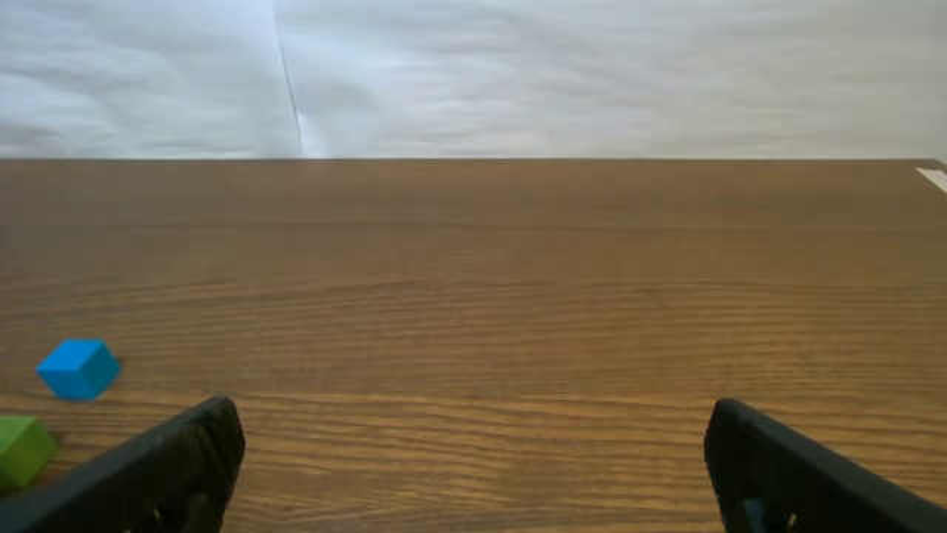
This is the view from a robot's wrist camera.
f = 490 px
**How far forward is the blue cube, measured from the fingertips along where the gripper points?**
154mm

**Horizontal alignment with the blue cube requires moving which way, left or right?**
left

